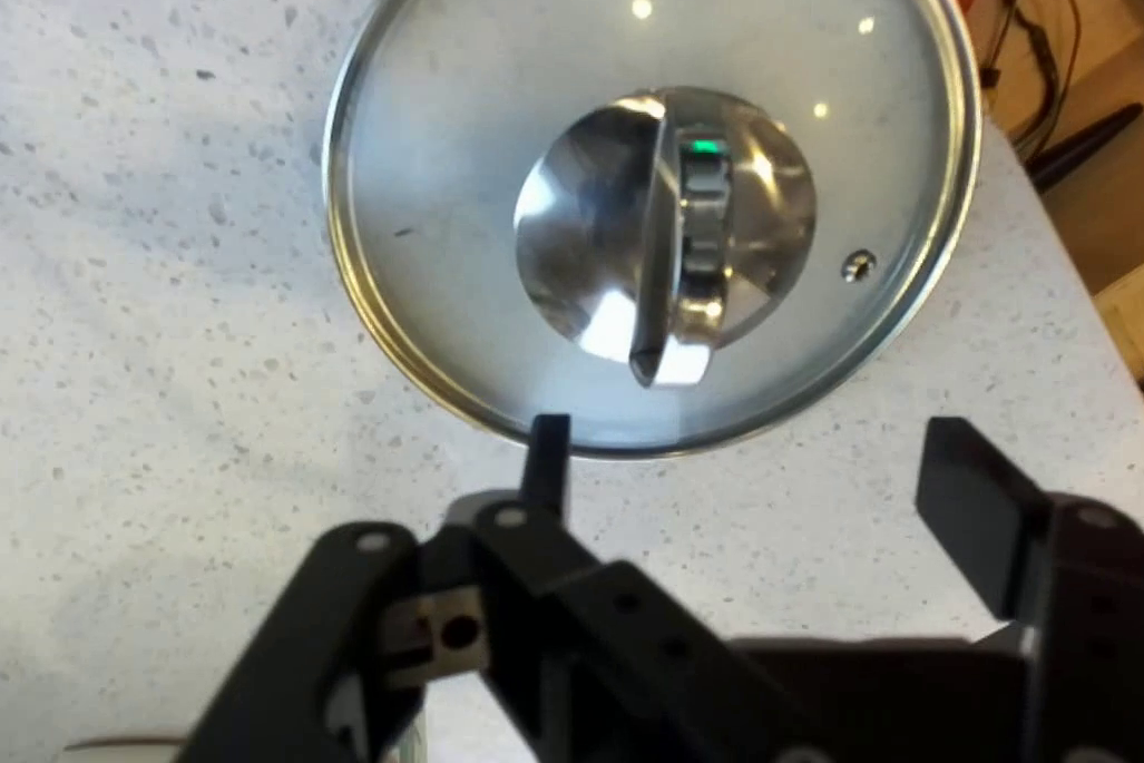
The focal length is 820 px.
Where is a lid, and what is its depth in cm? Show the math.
Location: (456, 240)
Opposite edges: (329, 209), (967, 209)
Span in pixels = 967 - 329 = 638 px
Real span: about 17.3 cm
Depth = focal length * real span / span in pixels = 820 * 17.3 / 638 = 22.2 cm
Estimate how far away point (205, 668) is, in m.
0.33
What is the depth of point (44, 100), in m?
0.20
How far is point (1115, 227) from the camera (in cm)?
36.6
